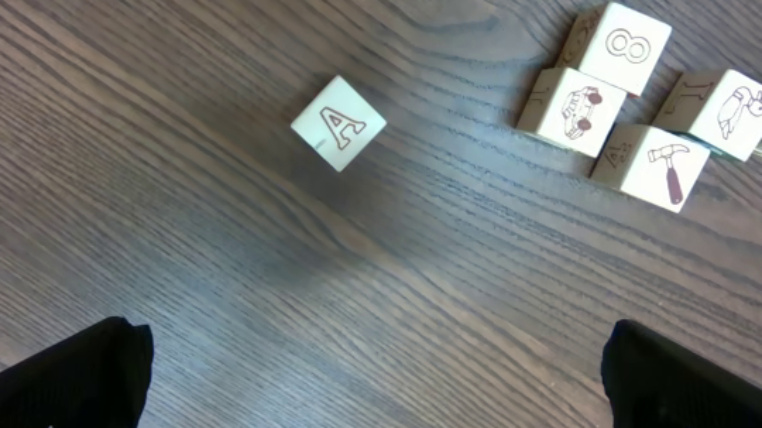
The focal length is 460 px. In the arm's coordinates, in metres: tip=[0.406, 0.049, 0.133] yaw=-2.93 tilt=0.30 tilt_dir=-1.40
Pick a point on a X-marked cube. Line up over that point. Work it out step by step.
X-marked cube: pixel (337, 125)
Where the gripper would land: (355, 210)
Error right in the image ≈ -0.008 m
Error up in the image ≈ 0.043 m
Image right, in the arm's axes = (cos(yaw), sin(yaw)) = (cos(-2.93), sin(-2.93)) = (-0.978, -0.210)
Image up, in the arm's axes = (-sin(yaw), cos(yaw)) = (0.210, -0.978)
Move = error right × image right + error up × image up = -0.008 × (-0.978, -0.210) + 0.043 × (0.210, -0.978) = (0.017, -0.040) m
Goal = tip + move = (0.406, 0.049) + (0.017, -0.040) = (0.423, 0.009) m
Distance to move = √(0.017² + (-0.040)²) = 0.043 m
Lined up already (within 0.02 m)? 0.043 ≥ 0.02, so no
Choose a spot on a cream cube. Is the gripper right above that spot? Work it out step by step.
Cream cube: pixel (720, 108)
Where the gripper would land: (355, 210)
Error right in the image ≈ 0.155 m
Error up in the image ≈ 0.053 m
Image right, in the arm's axes = (cos(yaw), sin(yaw)) = (cos(-2.93), sin(-2.93)) = (-0.978, -0.210)
Image up, in the arm's axes = (-sin(yaw), cos(yaw)) = (0.210, -0.978)
Move = error right × image right + error up × image up = 0.155 × (-0.978, -0.210) + 0.053 × (0.210, -0.978) = (-0.140, -0.084) m
Goal = tip + move = (0.406, 0.049) + (-0.140, -0.084) = (0.266, -0.035) m
Distance to move = √((-0.140)² + (-0.084)²) = 0.163 m
Lined up (within 0.02 m)? 0.163 ≥ 0.02, so no
